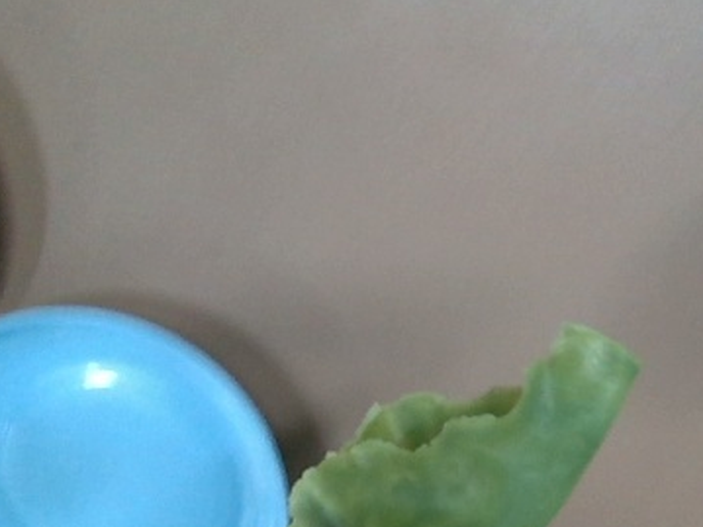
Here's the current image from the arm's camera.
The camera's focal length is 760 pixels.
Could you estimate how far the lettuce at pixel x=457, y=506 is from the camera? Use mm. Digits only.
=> 131
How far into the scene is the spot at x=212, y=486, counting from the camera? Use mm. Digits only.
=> 387
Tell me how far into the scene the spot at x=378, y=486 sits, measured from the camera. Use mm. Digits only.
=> 135
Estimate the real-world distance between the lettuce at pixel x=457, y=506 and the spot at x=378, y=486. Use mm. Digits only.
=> 15
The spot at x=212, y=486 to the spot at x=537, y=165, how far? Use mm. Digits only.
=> 226
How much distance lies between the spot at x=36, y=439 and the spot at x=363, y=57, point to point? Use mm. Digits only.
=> 249
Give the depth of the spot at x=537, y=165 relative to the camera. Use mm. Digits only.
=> 346
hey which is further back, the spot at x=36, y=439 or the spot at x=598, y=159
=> spot at x=36, y=439
